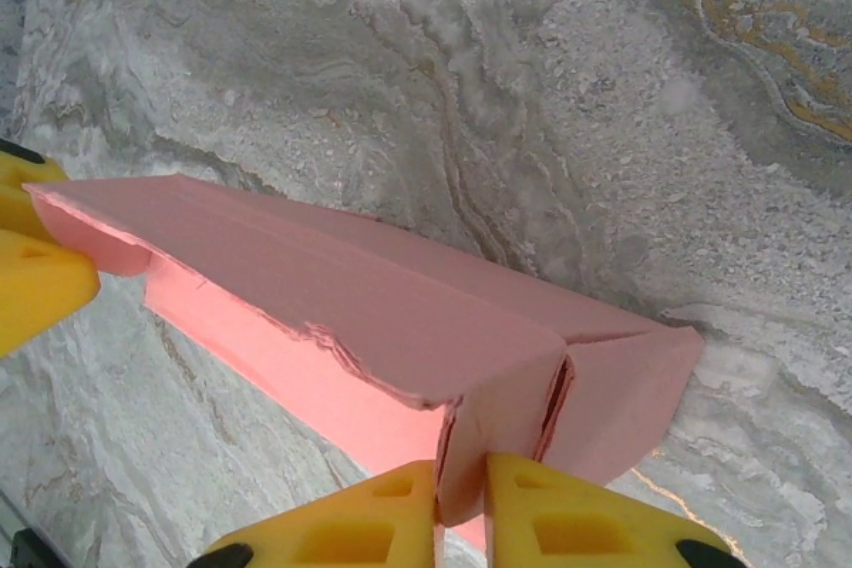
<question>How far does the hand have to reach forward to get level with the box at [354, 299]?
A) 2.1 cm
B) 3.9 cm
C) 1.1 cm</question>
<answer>A</answer>
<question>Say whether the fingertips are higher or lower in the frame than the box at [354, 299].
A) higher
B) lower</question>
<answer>B</answer>
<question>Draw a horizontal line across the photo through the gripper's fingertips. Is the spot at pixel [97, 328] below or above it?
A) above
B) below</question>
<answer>A</answer>
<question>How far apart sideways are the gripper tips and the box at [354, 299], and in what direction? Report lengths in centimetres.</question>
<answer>2.0 cm left</answer>
